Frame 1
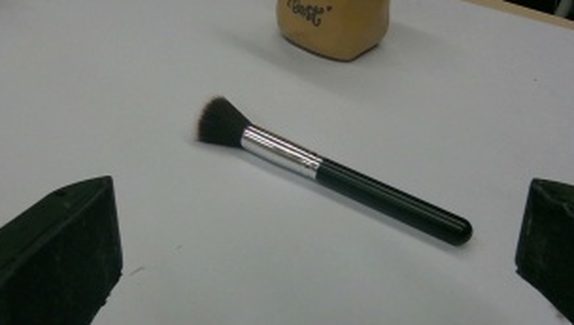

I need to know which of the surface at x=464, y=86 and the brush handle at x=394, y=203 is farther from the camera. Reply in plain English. As for the surface at x=464, y=86 and the brush handle at x=394, y=203, the farther away is the surface at x=464, y=86.
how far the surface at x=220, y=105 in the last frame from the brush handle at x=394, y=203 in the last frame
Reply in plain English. From the surface at x=220, y=105 in the last frame to the brush handle at x=394, y=203 in the last frame it is 10.6 centimeters.
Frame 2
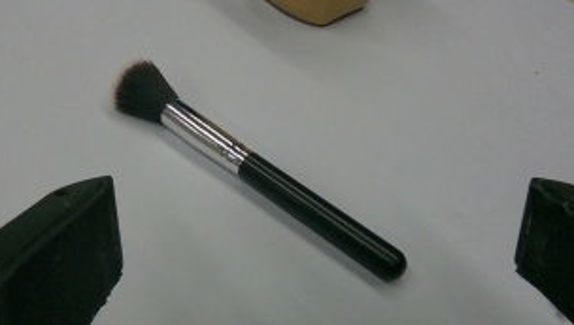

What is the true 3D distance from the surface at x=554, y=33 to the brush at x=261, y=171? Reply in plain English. The 3D distance between the surface at x=554, y=33 and the brush at x=261, y=171 comes to 23.5 centimeters.
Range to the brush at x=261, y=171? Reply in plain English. From the lens, the brush at x=261, y=171 is about 16.4 centimeters away.
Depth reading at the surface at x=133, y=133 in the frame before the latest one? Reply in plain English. The range from the camera to the surface at x=133, y=133 in the frame before the latest one is 23.4 centimeters.
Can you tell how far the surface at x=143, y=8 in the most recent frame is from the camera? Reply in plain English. Relative to the camera, the surface at x=143, y=8 in the most recent frame sits at a depth of 25.3 centimeters.
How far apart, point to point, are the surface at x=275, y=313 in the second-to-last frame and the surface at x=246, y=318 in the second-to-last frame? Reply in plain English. The 3D distance between the surface at x=275, y=313 in the second-to-last frame and the surface at x=246, y=318 in the second-to-last frame comes to 1.1 centimeters.
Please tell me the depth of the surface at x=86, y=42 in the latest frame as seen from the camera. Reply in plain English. Measured from the camera, the surface at x=86, y=42 in the latest frame is 22.6 centimeters away.
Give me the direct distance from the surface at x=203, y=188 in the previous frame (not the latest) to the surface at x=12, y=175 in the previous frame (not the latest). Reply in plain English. In the real scene, the surface at x=203, y=188 in the previous frame (not the latest) and the surface at x=12, y=175 in the previous frame (not the latest) are separated by 9.8 centimeters, point to point.
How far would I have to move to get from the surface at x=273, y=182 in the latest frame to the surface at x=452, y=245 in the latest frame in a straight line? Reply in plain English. Measured point to point, the surface at x=273, y=182 in the latest frame and the surface at x=452, y=245 in the latest frame are 7.7 centimeters apart.
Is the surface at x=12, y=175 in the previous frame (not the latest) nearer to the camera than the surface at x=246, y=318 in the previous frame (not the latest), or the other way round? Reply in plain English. The nearer to the camera, of the surface at x=246, y=318 in the previous frame (not the latest) and the surface at x=12, y=175 in the previous frame (not the latest), is the surface at x=246, y=318 in the previous frame (not the latest).
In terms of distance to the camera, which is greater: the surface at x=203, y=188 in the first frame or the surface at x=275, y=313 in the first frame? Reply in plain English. Comparing the surface at x=275, y=313 in the first frame and the surface at x=203, y=188 in the first frame, the more distant object is the surface at x=203, y=188 in the first frame.
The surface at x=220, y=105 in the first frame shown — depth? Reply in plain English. The camera is separated from the surface at x=220, y=105 in the first frame shown by 22.4 centimeters.
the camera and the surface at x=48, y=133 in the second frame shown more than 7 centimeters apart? yes
